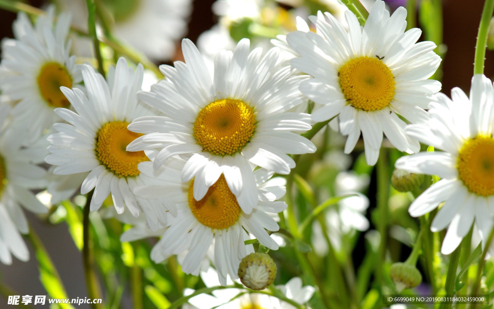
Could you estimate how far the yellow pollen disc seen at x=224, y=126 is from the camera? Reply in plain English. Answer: In camera coordinates, the yellow pollen disc seen at x=224, y=126 has a depth of 19.4cm.
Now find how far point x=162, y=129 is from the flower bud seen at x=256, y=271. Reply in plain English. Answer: Straight-line distance, the flower bud seen at x=256, y=271 to point x=162, y=129: 5.0cm.
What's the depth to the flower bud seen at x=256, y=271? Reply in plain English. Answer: The camera is separated from the flower bud seen at x=256, y=271 by 18.5cm.
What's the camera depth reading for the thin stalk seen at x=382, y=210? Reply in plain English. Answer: The distance from the camera to the thin stalk seen at x=382, y=210 is 24.6cm.
